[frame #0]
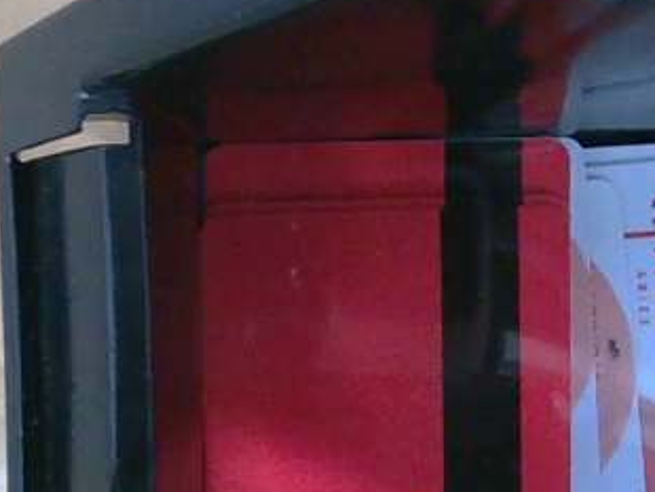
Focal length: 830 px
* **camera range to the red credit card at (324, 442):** 0.114 m.
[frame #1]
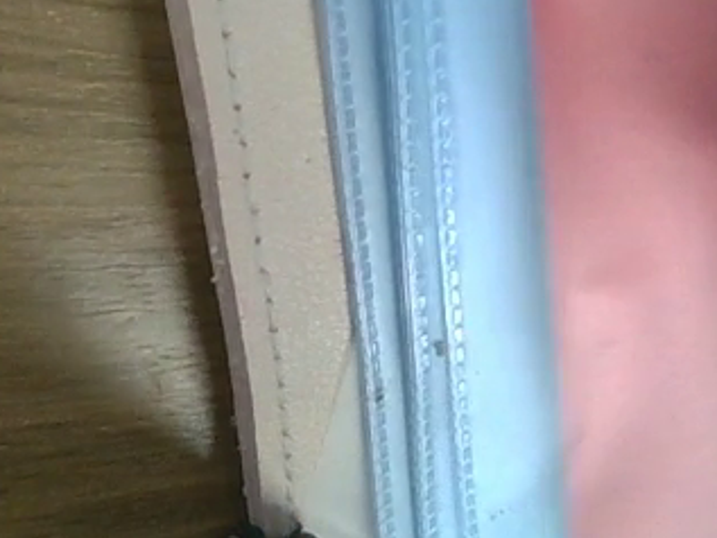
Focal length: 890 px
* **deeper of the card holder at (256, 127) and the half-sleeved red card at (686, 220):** The half-sleeved red card.
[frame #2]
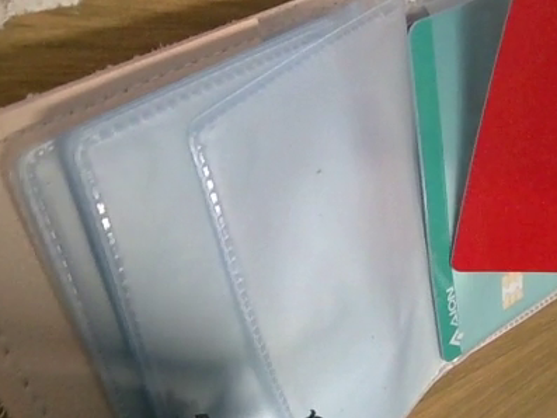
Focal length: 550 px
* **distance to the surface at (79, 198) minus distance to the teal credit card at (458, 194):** -0.051 m.
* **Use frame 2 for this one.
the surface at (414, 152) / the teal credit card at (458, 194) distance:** 0.015 m.
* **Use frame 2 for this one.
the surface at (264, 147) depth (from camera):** 0.093 m.
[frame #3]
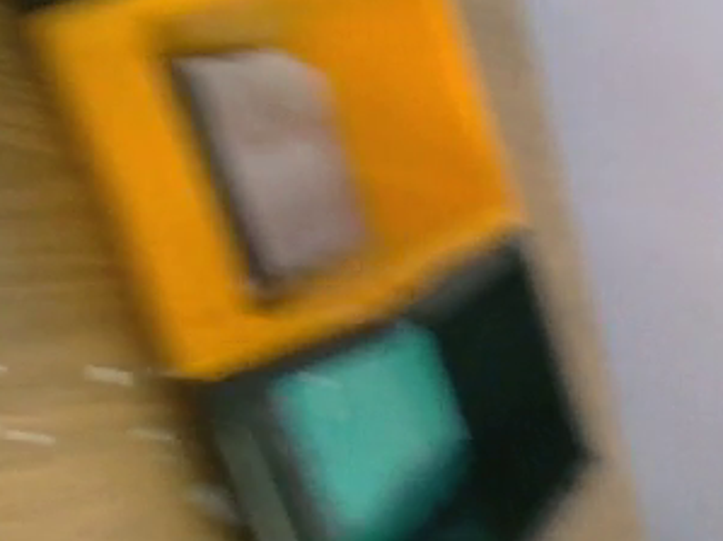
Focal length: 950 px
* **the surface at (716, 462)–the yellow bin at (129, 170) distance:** 0.538 m.
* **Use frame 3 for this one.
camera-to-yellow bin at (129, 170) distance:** 0.302 m.
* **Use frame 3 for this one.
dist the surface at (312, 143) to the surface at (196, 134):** 0.073 m.
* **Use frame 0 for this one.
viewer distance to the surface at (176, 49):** 0.074 m.
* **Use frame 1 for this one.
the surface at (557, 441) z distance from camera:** 0.105 m.
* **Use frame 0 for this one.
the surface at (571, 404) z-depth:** 0.121 m.
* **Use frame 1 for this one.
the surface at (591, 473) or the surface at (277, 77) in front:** The surface at (277, 77).
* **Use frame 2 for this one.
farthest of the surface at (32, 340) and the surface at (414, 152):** The surface at (414, 152).
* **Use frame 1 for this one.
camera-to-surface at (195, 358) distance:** 0.085 m.
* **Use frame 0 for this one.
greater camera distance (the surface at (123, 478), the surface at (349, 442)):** The surface at (349, 442).
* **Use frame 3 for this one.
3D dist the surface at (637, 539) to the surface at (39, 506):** 0.504 m.
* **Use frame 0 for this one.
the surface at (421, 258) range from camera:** 0.116 m.
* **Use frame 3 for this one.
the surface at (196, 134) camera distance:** 0.357 m.
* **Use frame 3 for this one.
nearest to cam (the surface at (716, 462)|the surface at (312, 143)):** The surface at (312, 143).
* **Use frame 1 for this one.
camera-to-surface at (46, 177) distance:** 0.072 m.
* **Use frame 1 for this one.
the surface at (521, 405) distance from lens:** 0.100 m.
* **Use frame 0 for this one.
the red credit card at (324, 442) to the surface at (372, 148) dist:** 0.041 m.
